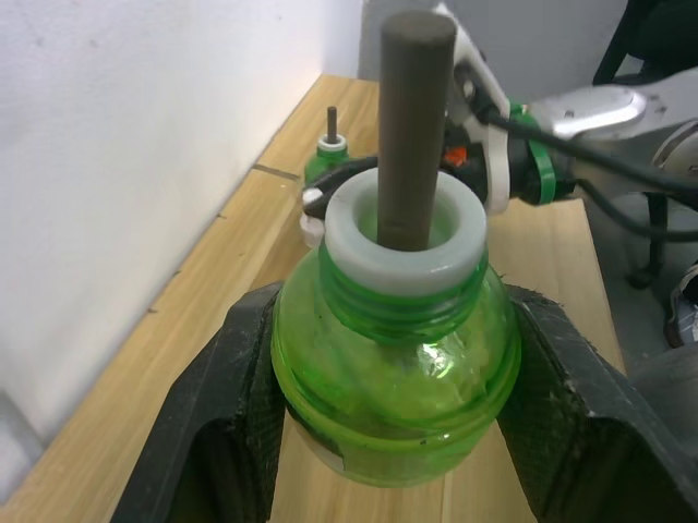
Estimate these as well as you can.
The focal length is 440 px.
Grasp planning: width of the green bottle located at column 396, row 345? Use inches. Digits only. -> 1.6
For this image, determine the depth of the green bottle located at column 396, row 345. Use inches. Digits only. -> 2.4
